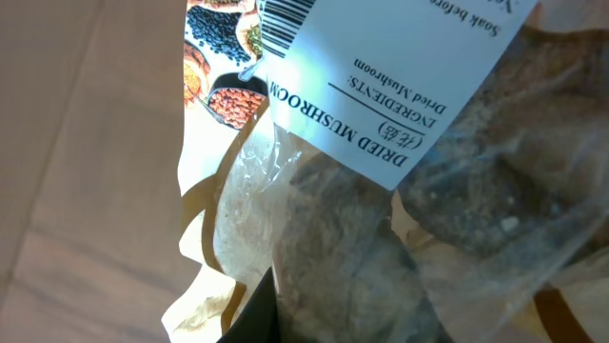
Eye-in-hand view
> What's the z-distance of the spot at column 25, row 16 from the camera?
Maybe 0.409 meters.
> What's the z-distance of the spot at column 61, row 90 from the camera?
Maybe 0.389 meters.
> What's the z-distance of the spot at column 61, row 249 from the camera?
Maybe 0.369 meters.
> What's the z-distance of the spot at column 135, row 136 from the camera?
Maybe 0.365 meters.
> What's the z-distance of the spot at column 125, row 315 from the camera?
Maybe 0.348 meters.
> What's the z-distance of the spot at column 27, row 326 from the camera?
Maybe 0.369 meters.
